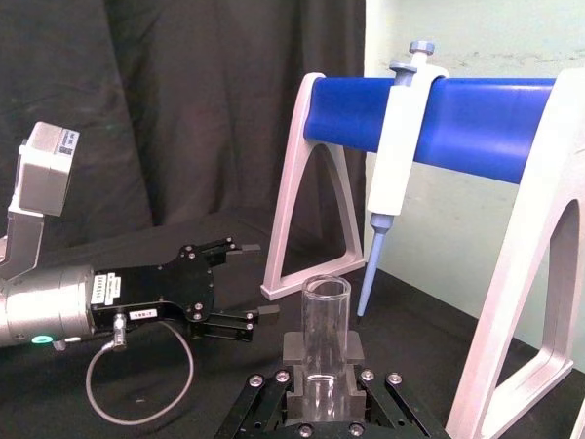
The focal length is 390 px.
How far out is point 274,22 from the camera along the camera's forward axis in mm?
732

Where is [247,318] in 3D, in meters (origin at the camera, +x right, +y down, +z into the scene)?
(-0.038, 0.083, 0.320)

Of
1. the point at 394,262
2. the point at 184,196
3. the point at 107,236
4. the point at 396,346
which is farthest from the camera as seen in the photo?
the point at 394,262

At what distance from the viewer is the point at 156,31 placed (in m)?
0.652

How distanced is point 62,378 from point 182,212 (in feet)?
1.431

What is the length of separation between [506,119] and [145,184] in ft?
2.057

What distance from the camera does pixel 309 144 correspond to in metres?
0.464

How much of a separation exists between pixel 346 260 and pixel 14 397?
0.427 meters

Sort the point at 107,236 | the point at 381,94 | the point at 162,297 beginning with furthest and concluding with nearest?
1. the point at 107,236
2. the point at 381,94
3. the point at 162,297

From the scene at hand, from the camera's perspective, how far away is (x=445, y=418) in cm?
33.9

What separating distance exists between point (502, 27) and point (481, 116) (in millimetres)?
460

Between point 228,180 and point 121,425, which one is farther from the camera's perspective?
point 228,180

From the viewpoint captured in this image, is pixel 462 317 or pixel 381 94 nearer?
pixel 381 94

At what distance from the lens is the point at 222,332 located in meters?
0.319

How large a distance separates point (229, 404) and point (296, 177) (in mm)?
259

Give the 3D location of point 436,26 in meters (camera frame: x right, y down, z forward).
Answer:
(0.265, -0.356, 0.708)

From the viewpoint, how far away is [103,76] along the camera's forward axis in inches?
24.52

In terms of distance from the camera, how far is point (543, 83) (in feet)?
0.810

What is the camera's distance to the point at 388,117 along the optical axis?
0.303m

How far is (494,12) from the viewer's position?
62.2cm

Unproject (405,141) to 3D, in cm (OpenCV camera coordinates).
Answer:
(8.8, -6.1, 30.2)

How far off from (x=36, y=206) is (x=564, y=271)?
38.2cm

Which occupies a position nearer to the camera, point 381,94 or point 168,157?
point 381,94
